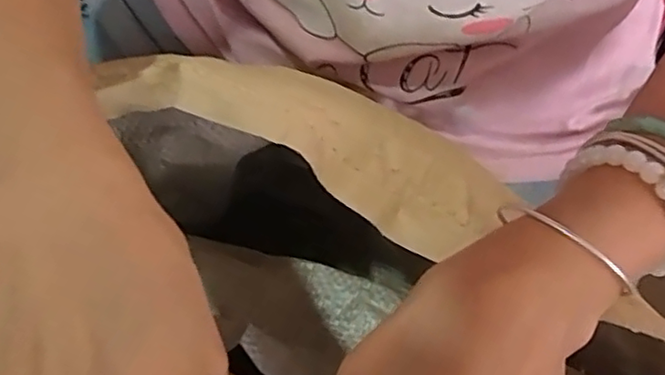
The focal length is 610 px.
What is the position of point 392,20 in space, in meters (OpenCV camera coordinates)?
(0.028, -0.075, 0.283)

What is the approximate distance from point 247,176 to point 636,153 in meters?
0.219

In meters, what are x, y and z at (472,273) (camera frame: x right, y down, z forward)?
(0.046, 0.028, 0.196)

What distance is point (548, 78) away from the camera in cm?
34.0

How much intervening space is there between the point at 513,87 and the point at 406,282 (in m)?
0.138

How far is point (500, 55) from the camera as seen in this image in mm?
319

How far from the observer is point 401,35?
0.294 metres

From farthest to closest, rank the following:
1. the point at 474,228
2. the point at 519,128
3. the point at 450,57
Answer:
the point at 519,128 → the point at 450,57 → the point at 474,228

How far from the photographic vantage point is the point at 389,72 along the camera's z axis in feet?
1.109

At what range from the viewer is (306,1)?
31.2 centimetres

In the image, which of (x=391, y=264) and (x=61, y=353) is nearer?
(x=61, y=353)

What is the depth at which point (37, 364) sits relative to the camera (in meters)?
0.155

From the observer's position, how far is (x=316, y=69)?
345mm

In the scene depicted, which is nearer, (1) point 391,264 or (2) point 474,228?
(2) point 474,228

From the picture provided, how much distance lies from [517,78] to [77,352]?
262 mm

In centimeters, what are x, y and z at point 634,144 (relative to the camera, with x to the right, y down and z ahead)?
(11.4, -1.6, 23.3)

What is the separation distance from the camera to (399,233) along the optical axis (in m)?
0.261

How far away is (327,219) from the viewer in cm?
39.0

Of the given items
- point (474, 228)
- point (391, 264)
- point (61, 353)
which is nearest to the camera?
point (61, 353)

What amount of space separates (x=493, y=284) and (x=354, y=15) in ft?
0.500

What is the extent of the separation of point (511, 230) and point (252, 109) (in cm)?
11.9

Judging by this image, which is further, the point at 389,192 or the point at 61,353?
the point at 389,192

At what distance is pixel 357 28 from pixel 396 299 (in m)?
0.152
